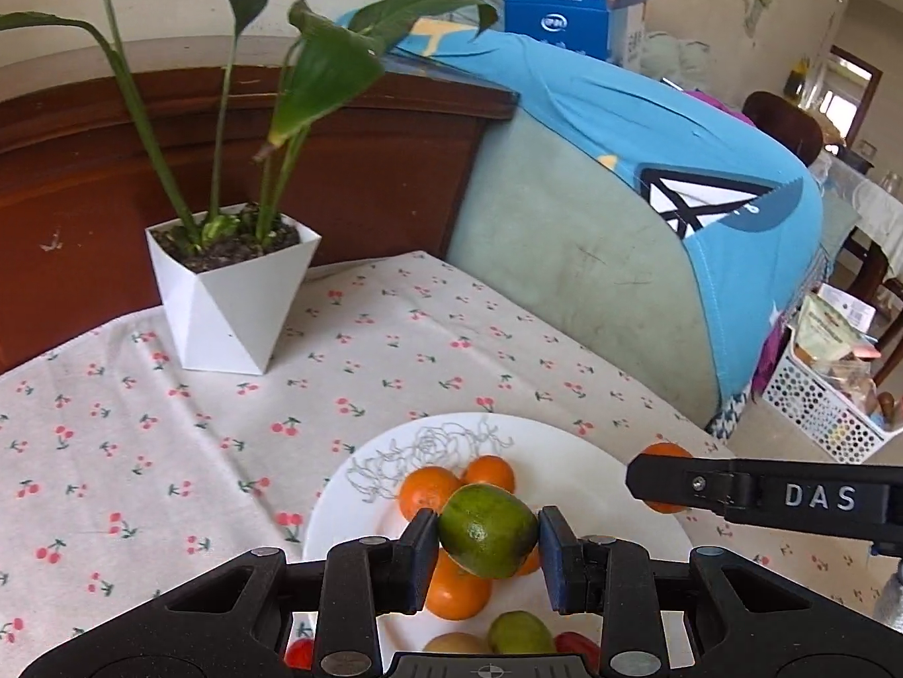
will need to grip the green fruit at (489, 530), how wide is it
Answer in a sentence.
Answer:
For the green fruit at (489, 530), the width is 2.8 cm.
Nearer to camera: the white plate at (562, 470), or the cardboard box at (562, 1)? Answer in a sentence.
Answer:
Comparing the white plate at (562, 470) with the cardboard box at (562, 1), the nearer to the camera is the white plate.
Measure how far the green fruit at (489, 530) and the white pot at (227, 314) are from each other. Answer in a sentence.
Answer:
The Euclidean distance from the green fruit at (489, 530) to the white pot at (227, 314) measures 19.6 cm.
